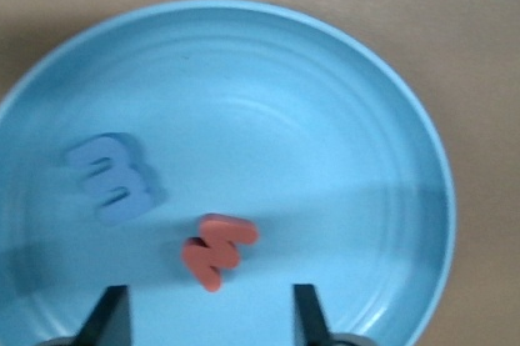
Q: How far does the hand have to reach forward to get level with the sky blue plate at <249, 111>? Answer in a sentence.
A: The approach depth from the fingertips to the sky blue plate at <249, 111> is about 4.5 centimetres.
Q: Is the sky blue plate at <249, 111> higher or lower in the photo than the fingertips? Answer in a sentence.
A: The sky blue plate at <249, 111> is higher in the photo.
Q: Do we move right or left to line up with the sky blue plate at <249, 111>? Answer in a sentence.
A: In the photo, the sky blue plate at <249, 111> is found to the right of the gripper.
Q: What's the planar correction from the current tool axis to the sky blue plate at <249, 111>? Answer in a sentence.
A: To center the sky blue plate at <249, 111> on the tool axis, the gripper moves 1.4 centimetres right and 6.2 centimetres up.
